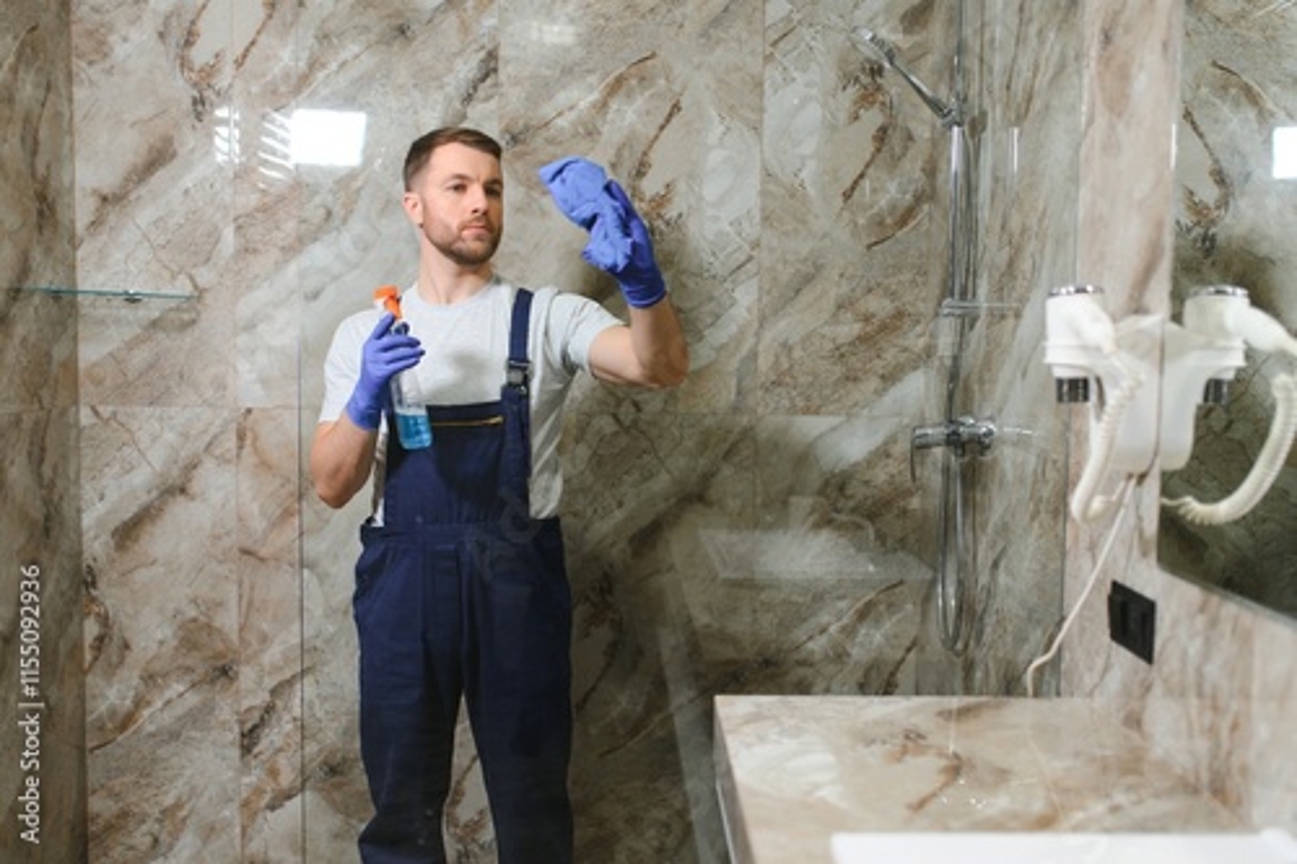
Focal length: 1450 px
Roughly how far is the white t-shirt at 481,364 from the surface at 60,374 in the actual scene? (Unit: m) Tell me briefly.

1.0 m

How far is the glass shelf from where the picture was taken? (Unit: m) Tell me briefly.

About 2.8 m.

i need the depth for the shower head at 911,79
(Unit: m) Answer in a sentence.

The camera is 2.4 m from the shower head at 911,79.

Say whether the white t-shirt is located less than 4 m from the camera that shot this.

yes

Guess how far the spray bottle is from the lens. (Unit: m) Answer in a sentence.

The depth is 2.4 m.

